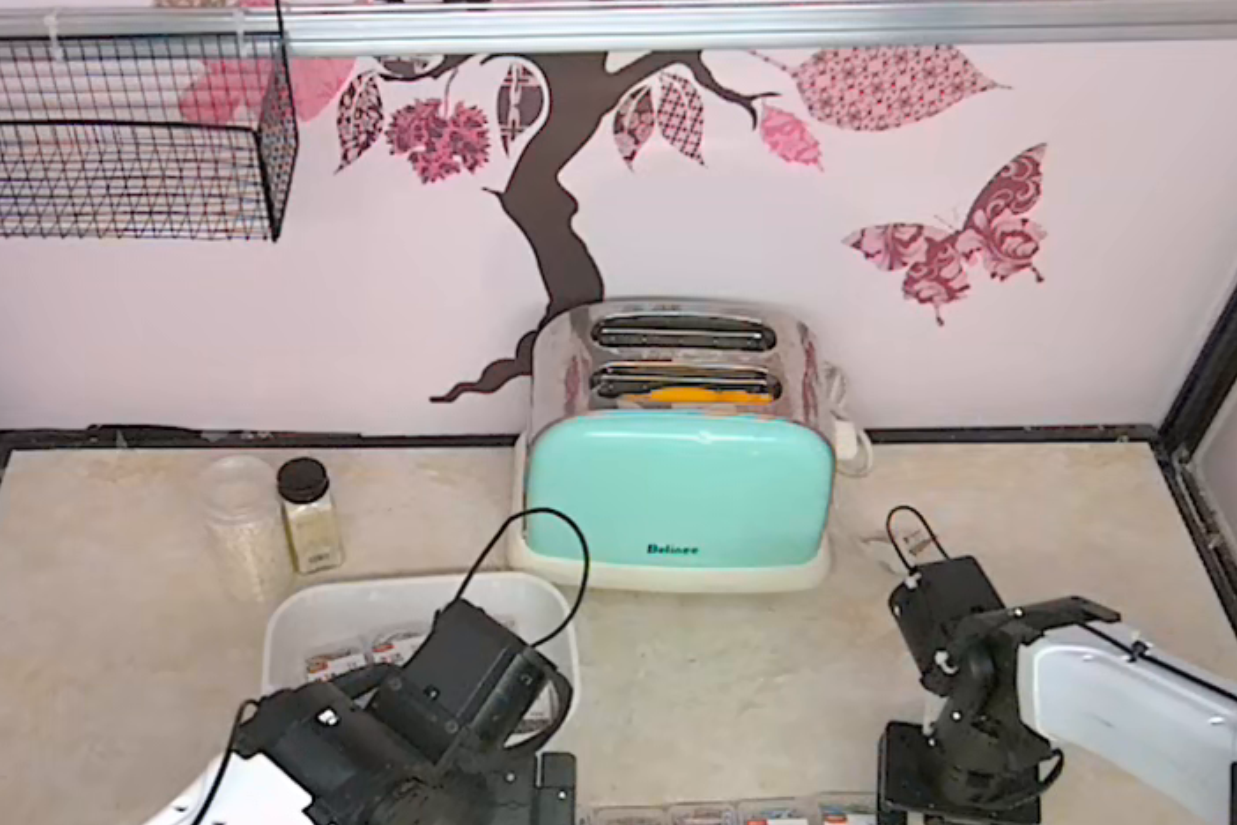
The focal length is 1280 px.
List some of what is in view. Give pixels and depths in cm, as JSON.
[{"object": "black-lidded spice jar", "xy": [316, 535], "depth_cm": 109.2}, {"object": "mint green toaster", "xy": [682, 443], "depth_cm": 99.3}, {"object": "clear plastic jar", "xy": [245, 526], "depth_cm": 104.8}, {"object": "white plastic storage box", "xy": [305, 639], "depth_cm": 102.4}]
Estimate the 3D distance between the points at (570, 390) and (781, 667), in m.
0.291
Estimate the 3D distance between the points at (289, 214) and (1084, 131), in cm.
65.0
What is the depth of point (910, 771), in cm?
86.7
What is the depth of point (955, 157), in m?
1.055
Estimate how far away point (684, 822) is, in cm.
96.1
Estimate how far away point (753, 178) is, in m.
1.073
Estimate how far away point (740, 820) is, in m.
0.956
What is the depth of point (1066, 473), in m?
1.221
